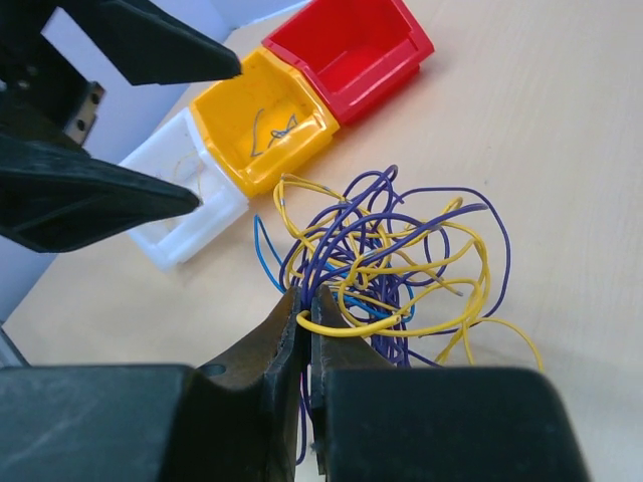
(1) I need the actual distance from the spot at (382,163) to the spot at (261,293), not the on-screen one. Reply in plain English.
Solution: My estimate is 166 millimeters.
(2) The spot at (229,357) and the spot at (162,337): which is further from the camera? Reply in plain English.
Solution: The spot at (162,337).
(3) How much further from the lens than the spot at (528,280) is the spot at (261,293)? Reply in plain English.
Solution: 115 millimeters more distance.
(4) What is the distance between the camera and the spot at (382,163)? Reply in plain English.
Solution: Around 377 millimeters.
